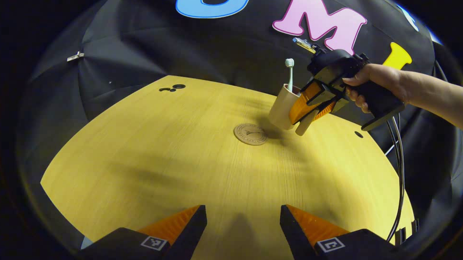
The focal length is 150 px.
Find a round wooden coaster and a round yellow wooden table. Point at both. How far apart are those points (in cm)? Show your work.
Round wooden coaster: at (250, 134), depth ≈ 38.2 cm
Round yellow wooden table: at (169, 166), depth ≈ 25.1 cm
Gap in the image plane ≈ 16.7 cm
Depth gap = 38.2 − 25.1 = 13.1 cm
Distance = √(gap in the image plane² + depth gap²) = √(16.7² + 13.1²) = 21.2 cm
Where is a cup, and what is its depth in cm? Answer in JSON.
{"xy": [281, 109], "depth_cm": 34.3}
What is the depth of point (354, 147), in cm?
45.8
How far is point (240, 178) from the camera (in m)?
0.270
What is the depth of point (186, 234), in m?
0.090
